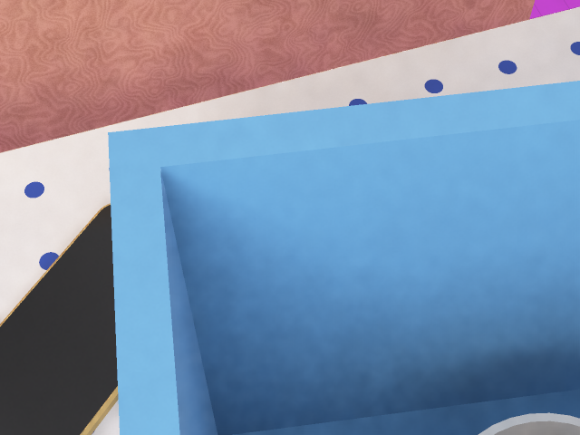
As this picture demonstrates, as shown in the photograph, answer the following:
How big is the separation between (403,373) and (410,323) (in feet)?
0.162

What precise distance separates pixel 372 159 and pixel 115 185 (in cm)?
7.2

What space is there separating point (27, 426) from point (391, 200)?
0.237m

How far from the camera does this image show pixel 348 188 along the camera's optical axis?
0.280 metres

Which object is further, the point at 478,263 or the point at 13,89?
the point at 13,89

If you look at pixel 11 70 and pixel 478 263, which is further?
pixel 11 70

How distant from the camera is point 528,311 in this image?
1.216 feet

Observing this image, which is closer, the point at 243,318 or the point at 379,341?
the point at 243,318

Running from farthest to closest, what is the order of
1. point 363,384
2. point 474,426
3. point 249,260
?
1. point 474,426
2. point 363,384
3. point 249,260

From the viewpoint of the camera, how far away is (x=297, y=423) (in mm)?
442

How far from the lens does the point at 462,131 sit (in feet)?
0.868

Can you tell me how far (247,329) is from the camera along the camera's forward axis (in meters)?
0.351

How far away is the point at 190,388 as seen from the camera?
279mm

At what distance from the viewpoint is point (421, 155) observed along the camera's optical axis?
27.1 centimetres

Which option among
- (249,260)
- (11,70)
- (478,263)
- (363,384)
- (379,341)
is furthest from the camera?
(11,70)

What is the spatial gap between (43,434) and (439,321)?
0.195 metres

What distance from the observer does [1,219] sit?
0.511 meters

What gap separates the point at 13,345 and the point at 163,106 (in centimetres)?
32.9

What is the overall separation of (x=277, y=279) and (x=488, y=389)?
160 millimetres

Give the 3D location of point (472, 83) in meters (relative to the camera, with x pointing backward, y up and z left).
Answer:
(-0.558, 0.078, -0.107)

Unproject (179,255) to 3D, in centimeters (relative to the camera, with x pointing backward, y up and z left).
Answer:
(-30.0, -1.2, 3.5)

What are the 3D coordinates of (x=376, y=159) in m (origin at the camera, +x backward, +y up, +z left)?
(-0.270, 0.017, -0.024)

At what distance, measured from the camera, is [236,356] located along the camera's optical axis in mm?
370
